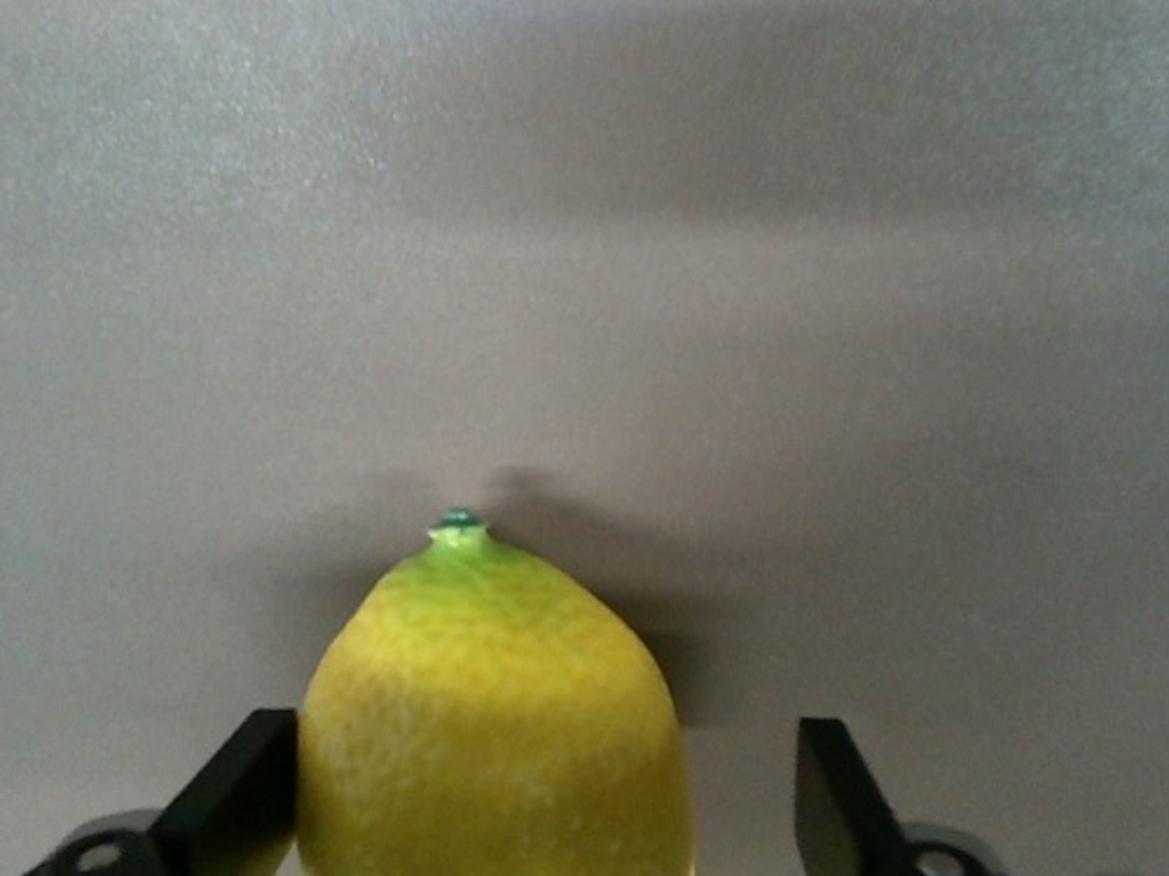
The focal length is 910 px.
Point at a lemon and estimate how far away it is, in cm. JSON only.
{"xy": [496, 811], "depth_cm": 11.8}
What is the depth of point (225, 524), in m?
0.161
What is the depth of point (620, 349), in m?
0.149
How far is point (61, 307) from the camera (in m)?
0.149
